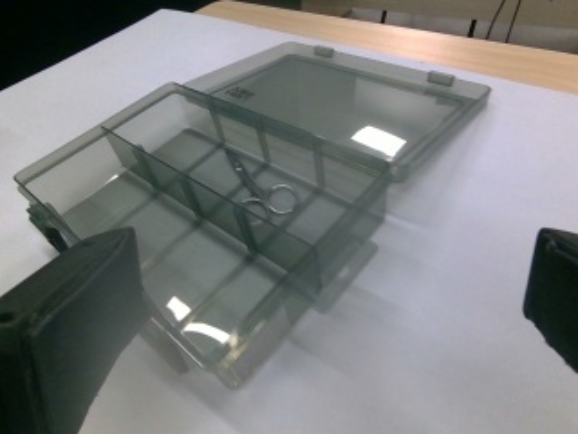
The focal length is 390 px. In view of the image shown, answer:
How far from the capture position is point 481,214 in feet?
0.721

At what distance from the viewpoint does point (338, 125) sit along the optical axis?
0.294 m

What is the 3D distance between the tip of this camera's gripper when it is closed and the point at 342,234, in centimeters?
7.0

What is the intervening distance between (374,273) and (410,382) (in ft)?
0.188

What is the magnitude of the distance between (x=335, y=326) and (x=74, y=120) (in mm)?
324

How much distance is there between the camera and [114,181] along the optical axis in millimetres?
295

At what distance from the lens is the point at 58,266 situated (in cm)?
7.1

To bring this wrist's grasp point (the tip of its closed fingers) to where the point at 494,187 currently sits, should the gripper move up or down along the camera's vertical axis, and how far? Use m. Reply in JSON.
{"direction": "up", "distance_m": 0.024}

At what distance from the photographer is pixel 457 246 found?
208 millimetres

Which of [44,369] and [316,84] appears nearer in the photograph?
[44,369]

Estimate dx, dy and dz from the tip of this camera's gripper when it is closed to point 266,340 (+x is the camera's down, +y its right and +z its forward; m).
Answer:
(0.048, -0.021, 0.062)

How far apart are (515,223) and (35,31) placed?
0.743 meters

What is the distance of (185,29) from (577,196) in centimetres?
44.9

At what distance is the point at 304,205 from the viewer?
24.8cm

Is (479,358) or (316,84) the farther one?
(316,84)

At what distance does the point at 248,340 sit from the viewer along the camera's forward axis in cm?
15.5

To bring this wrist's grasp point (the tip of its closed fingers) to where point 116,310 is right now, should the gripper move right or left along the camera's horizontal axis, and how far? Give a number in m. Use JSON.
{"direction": "left", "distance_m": 0.045}

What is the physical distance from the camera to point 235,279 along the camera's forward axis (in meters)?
0.217

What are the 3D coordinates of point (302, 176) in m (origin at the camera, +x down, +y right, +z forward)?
(-0.027, 0.009, 0.263)

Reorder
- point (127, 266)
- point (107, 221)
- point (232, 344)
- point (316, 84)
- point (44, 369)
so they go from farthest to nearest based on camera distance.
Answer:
point (316, 84)
point (107, 221)
point (232, 344)
point (127, 266)
point (44, 369)

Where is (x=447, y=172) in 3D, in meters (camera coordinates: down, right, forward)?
(-0.028, 0.100, 0.246)

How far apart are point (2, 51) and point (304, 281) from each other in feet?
2.223

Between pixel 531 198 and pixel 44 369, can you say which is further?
pixel 531 198

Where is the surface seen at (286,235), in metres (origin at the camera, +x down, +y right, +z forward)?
(0.009, -0.001, 0.183)

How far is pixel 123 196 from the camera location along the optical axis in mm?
282

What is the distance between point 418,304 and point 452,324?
0.058 ft

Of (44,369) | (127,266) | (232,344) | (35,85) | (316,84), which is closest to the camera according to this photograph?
(44,369)
